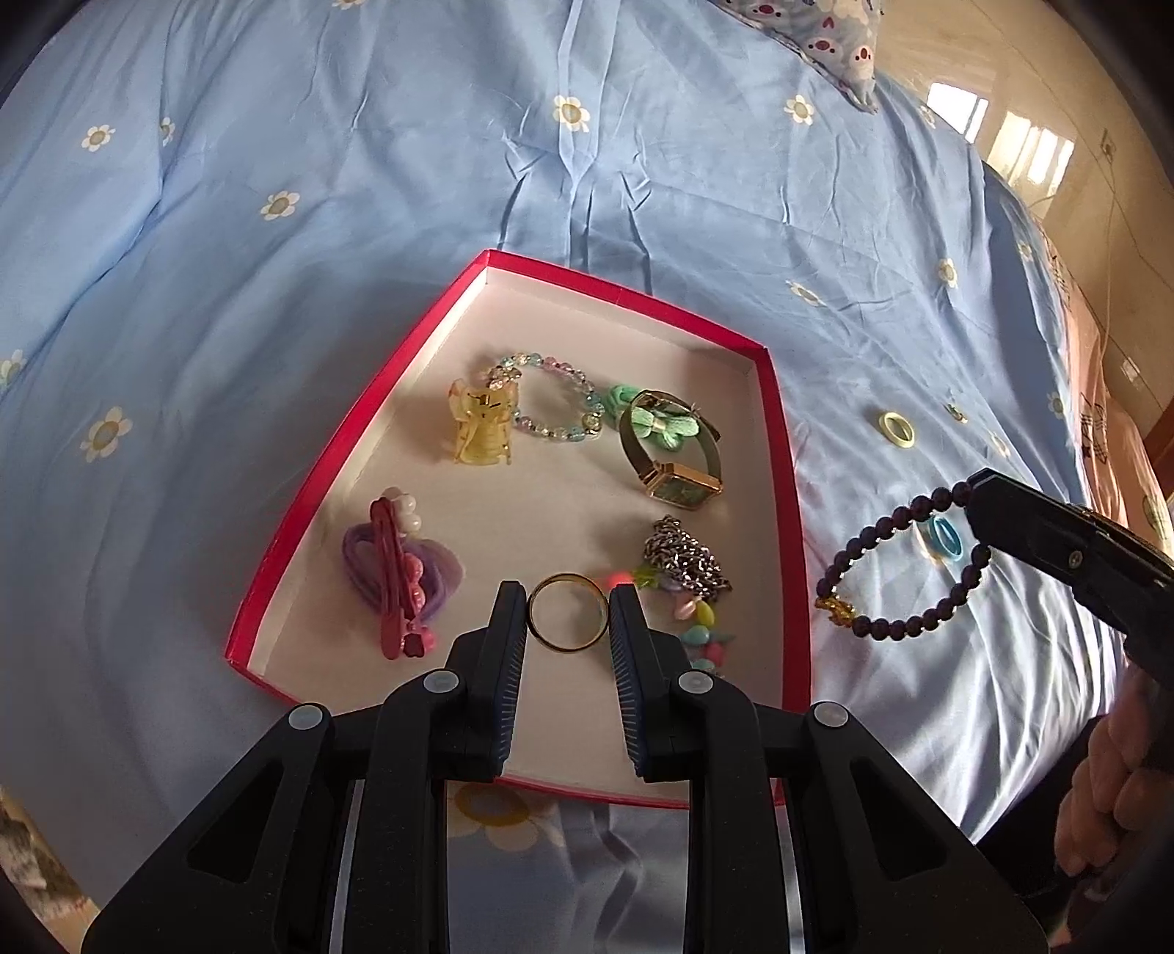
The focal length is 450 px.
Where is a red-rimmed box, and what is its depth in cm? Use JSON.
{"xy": [564, 508], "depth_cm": 20.7}
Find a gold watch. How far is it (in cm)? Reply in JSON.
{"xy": [679, 485], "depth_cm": 21.2}
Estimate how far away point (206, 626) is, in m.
0.135
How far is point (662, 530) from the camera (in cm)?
20.4
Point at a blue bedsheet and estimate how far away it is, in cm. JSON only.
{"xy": [238, 194], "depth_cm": 33.9}
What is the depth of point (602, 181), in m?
0.411
